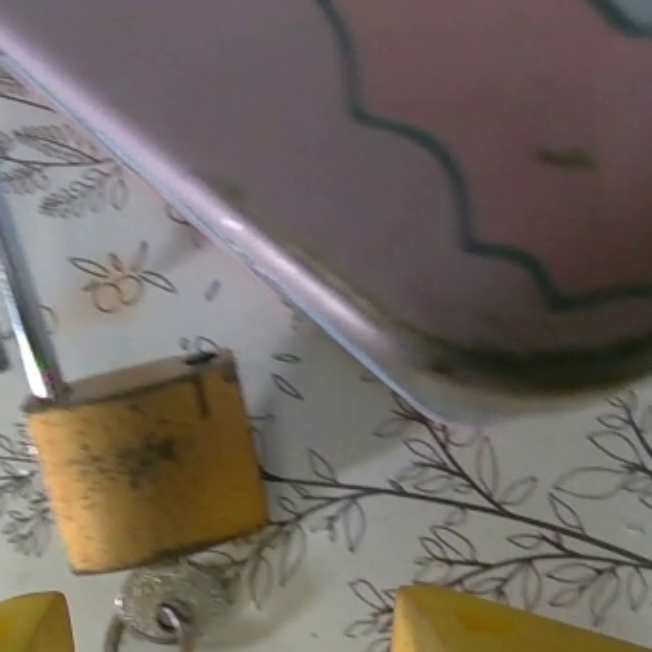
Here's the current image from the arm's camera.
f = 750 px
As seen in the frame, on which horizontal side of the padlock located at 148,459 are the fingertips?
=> right
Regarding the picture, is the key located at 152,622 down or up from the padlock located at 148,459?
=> down
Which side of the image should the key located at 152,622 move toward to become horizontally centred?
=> right
